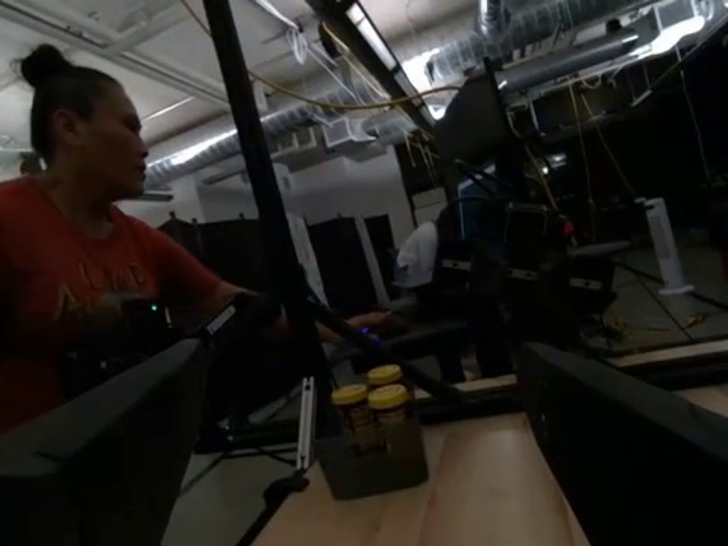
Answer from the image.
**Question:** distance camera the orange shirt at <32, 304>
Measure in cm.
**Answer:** 66.8

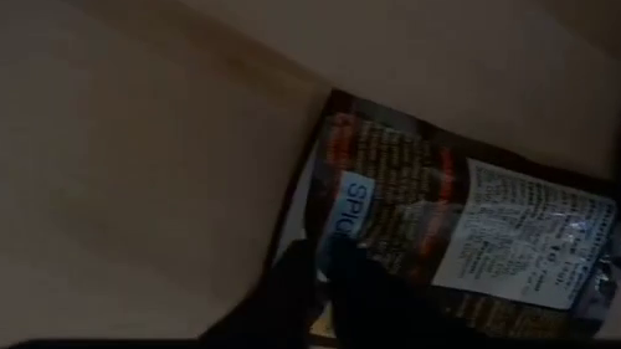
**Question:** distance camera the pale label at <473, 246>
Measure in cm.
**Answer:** 11.8

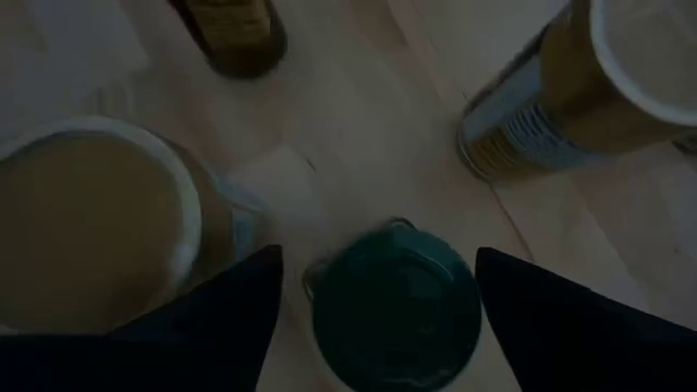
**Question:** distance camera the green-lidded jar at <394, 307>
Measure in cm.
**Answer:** 8.9

